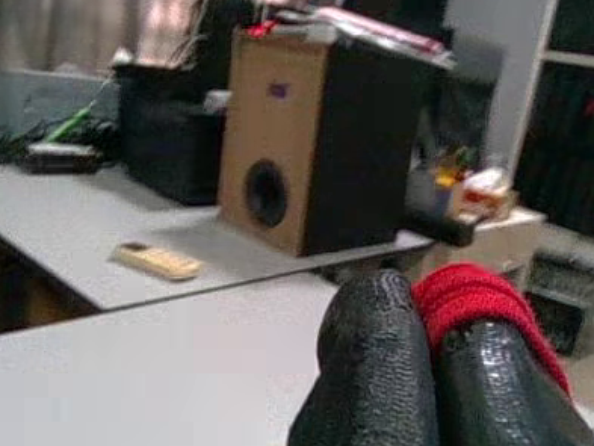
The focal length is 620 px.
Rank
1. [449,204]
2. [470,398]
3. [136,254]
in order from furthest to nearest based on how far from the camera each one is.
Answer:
1. [449,204]
2. [136,254]
3. [470,398]

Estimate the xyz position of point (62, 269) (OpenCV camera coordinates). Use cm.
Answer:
(-29.9, 6.2, 82.8)

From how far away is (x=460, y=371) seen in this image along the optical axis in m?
0.067

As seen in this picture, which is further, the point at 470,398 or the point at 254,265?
the point at 254,265

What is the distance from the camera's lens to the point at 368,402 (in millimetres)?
61

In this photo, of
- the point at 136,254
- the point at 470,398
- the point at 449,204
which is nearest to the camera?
the point at 470,398

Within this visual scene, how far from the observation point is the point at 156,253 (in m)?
0.869

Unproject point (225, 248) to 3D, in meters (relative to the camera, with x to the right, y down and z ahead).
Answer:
(-0.107, 0.042, 0.965)

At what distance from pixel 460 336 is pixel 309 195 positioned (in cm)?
87.6

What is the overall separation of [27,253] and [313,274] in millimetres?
392

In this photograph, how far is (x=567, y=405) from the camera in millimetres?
64

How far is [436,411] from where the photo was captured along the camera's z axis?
6.7 centimetres

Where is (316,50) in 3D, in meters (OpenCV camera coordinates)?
(0.030, -0.249, 0.914)

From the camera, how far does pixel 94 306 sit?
2.456ft

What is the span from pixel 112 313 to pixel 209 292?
0.130 m

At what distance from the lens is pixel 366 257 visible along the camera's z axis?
3.351 ft

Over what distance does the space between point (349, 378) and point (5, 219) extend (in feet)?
3.273

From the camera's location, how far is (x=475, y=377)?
6.5 centimetres

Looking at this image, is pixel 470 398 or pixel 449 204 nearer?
pixel 470 398

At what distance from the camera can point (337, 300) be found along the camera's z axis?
0.084 metres

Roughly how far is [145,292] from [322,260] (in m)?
0.287

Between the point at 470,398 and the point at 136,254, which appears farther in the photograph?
the point at 136,254
